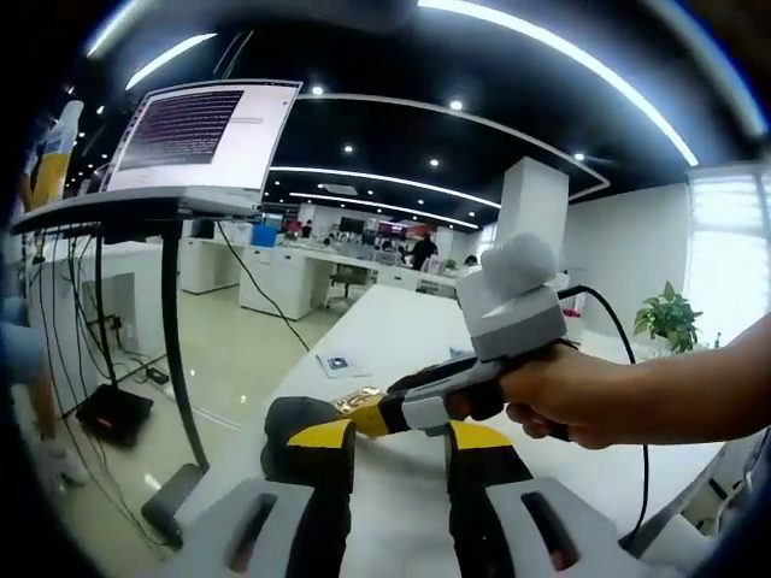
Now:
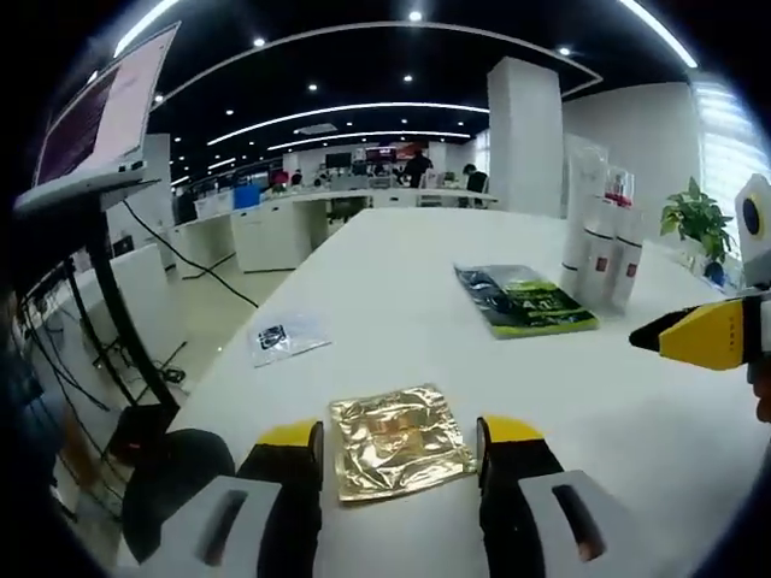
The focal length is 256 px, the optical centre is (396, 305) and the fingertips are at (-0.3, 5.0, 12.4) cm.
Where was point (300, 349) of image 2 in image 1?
[358, 374]
